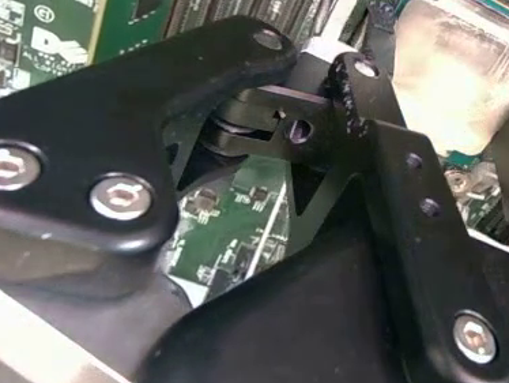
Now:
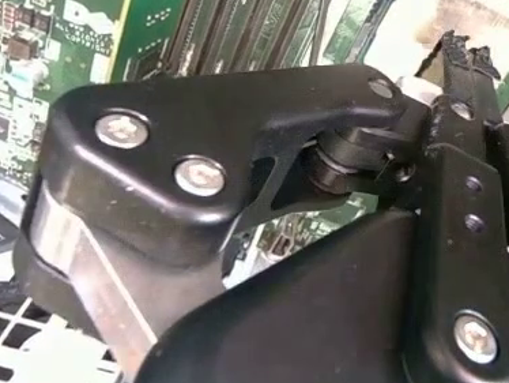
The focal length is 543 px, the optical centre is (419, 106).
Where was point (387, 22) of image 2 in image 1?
hidden
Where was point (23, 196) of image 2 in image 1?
out of view
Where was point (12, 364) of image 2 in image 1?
out of view
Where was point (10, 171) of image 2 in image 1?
out of view
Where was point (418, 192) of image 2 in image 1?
on the gripper
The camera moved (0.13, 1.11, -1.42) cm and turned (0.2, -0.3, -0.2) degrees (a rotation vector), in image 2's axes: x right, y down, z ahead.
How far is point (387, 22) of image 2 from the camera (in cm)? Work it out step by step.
Match in image 1: hidden, so can't triangulate
Depth by eye: about 16.5 cm
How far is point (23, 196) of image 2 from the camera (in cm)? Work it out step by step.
Match in image 1: out of view, so can't triangulate
Depth by eye: about 23.5 cm
